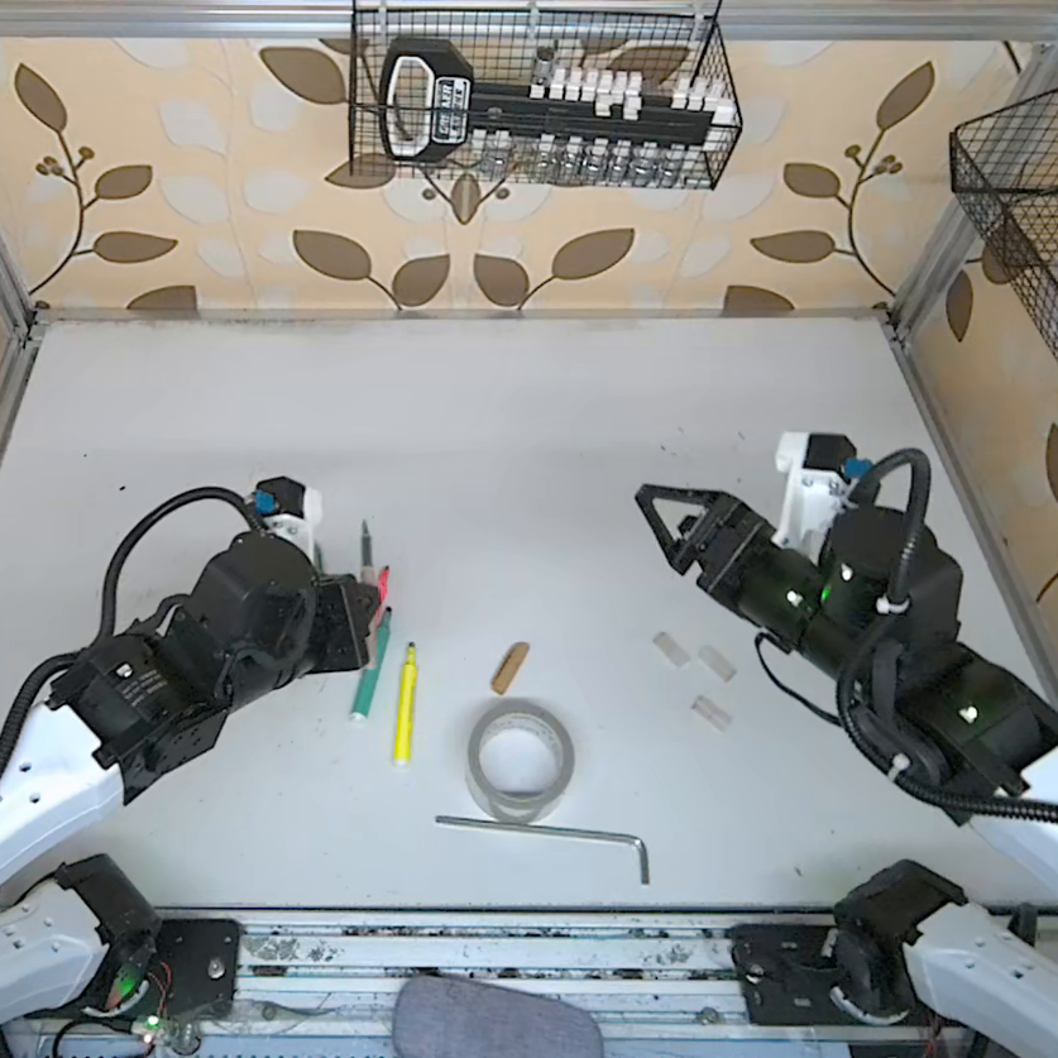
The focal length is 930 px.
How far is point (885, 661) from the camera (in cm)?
54.1
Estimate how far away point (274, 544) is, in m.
0.597
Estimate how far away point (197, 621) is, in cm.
57.2
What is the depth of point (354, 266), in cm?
119.7
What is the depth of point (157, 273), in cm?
121.3
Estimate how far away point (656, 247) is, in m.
1.177
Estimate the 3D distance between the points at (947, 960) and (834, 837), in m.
0.216
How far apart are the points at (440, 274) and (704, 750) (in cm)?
64.9
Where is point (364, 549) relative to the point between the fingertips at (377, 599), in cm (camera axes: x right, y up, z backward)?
-1.1, 4.0, -1.5
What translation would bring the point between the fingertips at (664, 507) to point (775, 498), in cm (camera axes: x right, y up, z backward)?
5.5, 1.5, 8.3
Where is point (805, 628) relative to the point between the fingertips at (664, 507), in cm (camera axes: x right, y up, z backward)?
5.5, -6.5, 13.3
